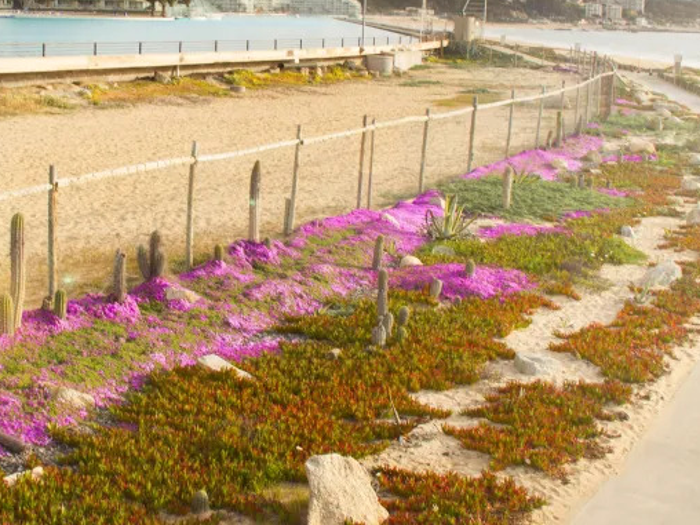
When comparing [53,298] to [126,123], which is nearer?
[53,298]

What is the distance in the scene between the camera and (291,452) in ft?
28.3

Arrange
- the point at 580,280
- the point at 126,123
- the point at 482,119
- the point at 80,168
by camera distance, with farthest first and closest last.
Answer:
the point at 482,119
the point at 126,123
the point at 80,168
the point at 580,280

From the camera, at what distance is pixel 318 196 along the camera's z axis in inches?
840

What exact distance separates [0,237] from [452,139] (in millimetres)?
18434

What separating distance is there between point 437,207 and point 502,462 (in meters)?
10.9

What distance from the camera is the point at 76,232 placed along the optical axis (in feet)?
55.5

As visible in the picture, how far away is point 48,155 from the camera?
25.4 meters

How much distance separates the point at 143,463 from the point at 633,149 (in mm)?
24011

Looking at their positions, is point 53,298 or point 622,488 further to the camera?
point 53,298

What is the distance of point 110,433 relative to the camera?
8682 mm

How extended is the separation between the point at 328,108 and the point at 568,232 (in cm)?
2477

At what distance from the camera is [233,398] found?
963 centimetres

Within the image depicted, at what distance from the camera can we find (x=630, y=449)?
9.47 meters

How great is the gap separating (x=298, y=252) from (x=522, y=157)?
504 inches

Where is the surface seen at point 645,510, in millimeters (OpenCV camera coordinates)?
(2254, 1898, 8275)

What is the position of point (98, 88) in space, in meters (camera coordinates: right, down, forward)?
(-9.94, -6.87, 39.53)

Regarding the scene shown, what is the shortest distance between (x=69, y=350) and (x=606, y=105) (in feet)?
118

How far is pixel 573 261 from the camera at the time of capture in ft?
52.7

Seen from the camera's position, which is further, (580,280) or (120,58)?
(120,58)

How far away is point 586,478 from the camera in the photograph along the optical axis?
344 inches

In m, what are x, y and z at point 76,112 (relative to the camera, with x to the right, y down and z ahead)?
(-9.51, -5.22, 34.72)

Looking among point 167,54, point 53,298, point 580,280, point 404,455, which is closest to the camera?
point 404,455
